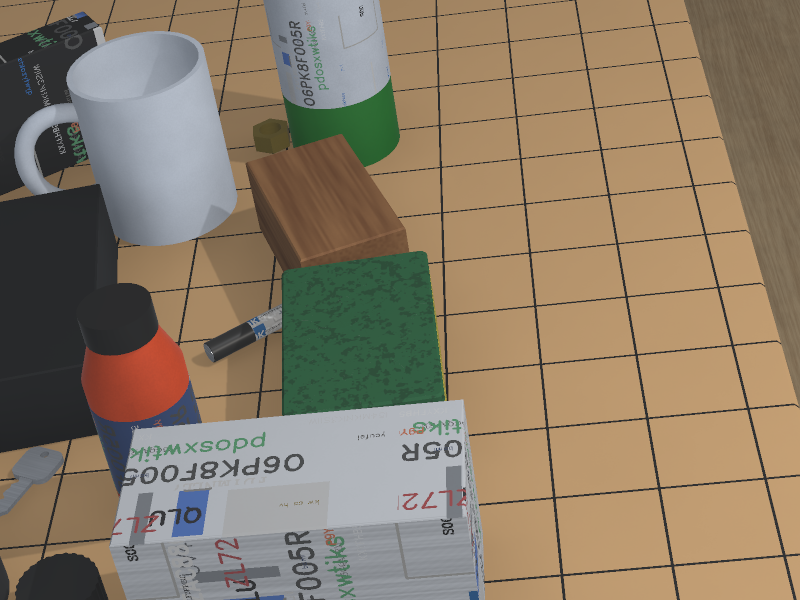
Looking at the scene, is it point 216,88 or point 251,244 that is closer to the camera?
point 251,244

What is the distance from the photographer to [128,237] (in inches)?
34.34

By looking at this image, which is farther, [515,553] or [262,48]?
[262,48]

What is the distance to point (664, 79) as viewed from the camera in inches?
36.76

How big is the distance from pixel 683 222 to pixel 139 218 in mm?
279

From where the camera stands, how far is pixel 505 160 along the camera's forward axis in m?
0.89

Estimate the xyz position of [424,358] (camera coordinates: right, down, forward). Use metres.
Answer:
(0.010, 0.025, 0.702)

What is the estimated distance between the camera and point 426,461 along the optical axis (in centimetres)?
60.2

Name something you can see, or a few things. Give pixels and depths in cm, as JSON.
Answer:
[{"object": "block", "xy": [322, 206], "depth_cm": 80.1}, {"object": "sponge", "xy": [360, 335], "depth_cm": 72.1}]

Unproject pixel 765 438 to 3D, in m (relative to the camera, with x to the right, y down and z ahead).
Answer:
(0.153, 0.058, 0.695)

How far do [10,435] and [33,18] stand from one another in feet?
1.44

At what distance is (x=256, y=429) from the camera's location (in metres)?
0.63

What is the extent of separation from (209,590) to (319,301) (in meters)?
0.18

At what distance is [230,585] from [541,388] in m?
0.20

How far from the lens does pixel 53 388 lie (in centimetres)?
73.4

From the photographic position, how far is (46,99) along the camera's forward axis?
3.003ft

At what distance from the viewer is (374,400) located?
0.69 metres

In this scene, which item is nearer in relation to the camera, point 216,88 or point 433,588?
point 433,588
